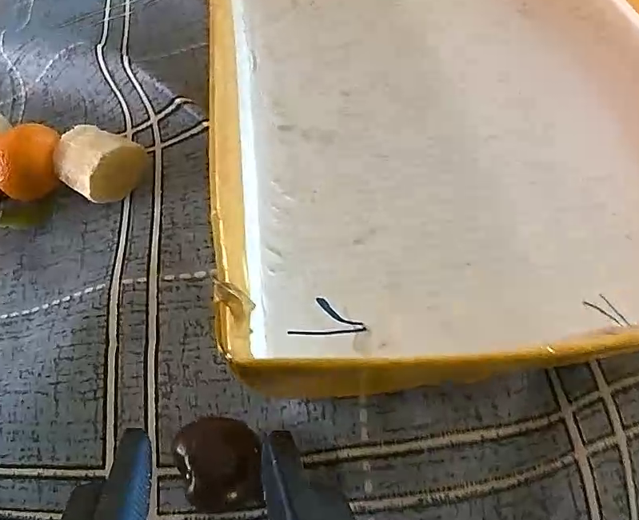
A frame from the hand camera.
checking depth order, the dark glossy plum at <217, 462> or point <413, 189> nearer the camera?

The closer one is the dark glossy plum at <217, 462>.

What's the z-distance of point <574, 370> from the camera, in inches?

Approximately 5.6 inches.

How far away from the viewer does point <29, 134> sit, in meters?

Estimated at 0.187 meters.

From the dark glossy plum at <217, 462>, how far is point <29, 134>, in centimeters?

About 16.4 centimeters.

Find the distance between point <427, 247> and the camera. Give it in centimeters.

Maybe 16.7 centimeters.

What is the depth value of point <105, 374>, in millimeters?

It's roughly 157 millimeters from the lens.

